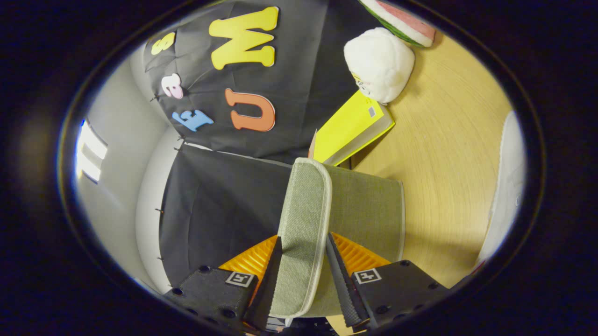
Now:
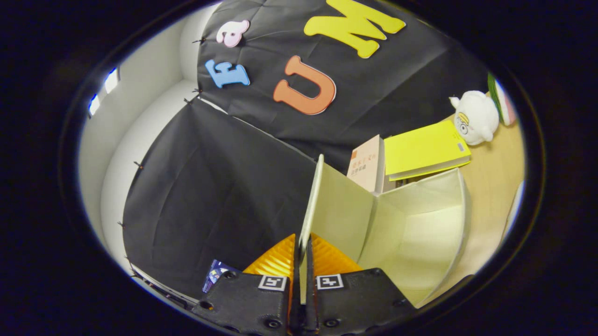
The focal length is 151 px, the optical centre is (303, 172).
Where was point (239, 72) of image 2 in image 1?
[200, 115]
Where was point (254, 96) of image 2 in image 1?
[222, 130]
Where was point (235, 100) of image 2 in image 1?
[212, 137]
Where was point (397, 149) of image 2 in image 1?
[328, 139]
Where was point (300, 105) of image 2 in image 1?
[256, 126]
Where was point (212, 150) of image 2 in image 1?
[211, 182]
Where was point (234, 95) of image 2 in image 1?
[209, 134]
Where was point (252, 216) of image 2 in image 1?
[259, 228]
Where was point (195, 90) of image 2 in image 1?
[180, 138]
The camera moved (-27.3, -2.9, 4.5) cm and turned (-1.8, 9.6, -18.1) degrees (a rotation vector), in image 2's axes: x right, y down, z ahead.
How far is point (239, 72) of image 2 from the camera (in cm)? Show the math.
In image 1: (200, 115)
Lens distortion: too large to triangulate
Estimated depth ≈ 58.3 cm
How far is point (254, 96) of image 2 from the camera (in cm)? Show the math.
In image 1: (222, 130)
Lens distortion: too large to triangulate
Estimated depth ≈ 71.8 cm
